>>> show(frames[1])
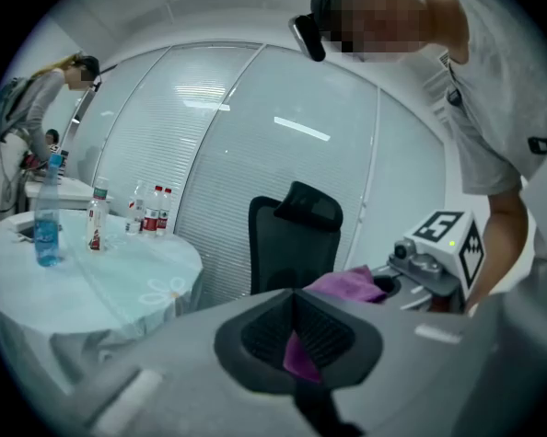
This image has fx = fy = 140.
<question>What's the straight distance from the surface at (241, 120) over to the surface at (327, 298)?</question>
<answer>102.4 cm</answer>
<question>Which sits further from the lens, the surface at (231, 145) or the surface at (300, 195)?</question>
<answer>the surface at (231, 145)</answer>
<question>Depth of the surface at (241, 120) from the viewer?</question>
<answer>79.6 cm</answer>
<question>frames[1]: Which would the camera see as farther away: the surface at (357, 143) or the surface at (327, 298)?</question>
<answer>the surface at (357, 143)</answer>
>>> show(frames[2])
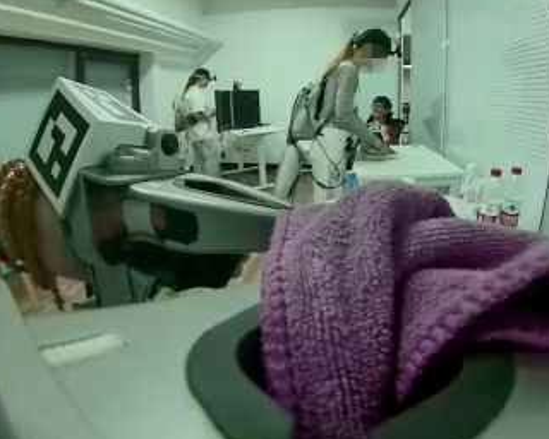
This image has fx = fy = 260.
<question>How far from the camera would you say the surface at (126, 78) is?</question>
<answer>334.1 cm</answer>
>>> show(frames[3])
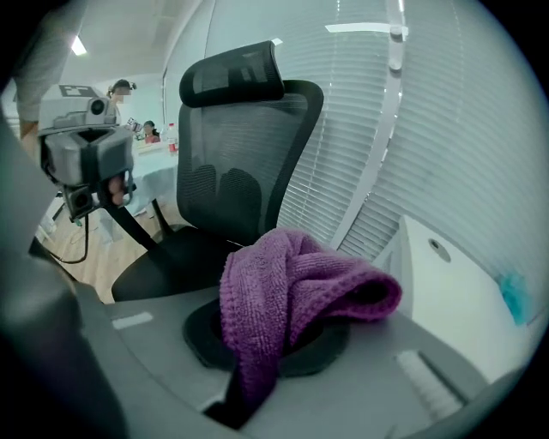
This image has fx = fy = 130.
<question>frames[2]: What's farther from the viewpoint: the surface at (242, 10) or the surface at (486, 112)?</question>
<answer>the surface at (242, 10)</answer>
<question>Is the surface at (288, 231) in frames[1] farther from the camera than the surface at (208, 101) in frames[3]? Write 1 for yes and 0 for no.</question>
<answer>1</answer>
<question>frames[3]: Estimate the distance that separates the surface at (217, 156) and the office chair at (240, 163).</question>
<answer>9.3 cm</answer>
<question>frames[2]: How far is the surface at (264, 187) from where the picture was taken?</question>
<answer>368.5 cm</answer>
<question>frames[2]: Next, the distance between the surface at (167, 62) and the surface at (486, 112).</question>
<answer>425.0 cm</answer>
